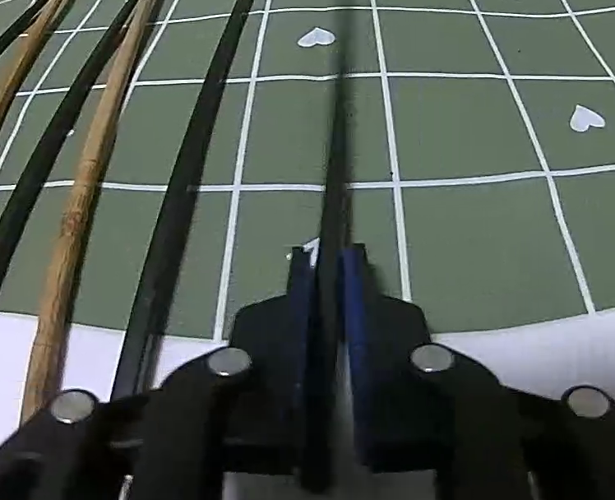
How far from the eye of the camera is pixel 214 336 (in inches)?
5.00

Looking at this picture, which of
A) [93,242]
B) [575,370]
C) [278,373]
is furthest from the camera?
[93,242]

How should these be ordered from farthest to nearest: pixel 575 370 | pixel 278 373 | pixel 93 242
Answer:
pixel 93 242 > pixel 575 370 > pixel 278 373

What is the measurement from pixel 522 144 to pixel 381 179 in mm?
50

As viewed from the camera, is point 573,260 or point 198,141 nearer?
point 573,260

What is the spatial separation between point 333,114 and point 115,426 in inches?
4.91

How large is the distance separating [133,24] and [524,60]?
0.170 metres

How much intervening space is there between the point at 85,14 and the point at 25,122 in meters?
0.084

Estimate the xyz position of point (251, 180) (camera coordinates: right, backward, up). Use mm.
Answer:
(-17, -154, 21)

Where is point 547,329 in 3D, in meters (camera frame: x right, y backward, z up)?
(0.060, -0.118, -0.022)

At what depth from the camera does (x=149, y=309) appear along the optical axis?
0.430 ft

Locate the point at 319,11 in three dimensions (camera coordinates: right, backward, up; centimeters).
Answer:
(0.5, -20.6, 10.5)

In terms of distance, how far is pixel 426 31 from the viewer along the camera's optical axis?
192 millimetres

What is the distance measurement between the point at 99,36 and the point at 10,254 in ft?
0.402

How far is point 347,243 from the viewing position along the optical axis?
13.8cm

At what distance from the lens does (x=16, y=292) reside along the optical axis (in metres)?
0.133

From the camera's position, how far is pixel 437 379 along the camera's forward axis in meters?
0.080

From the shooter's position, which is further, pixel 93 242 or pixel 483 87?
pixel 483 87

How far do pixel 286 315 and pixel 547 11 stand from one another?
0.197 m

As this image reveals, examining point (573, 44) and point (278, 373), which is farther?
point (573, 44)

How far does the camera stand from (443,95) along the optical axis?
169mm

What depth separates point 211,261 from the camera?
0.457 ft

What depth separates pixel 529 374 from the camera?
0.367 feet
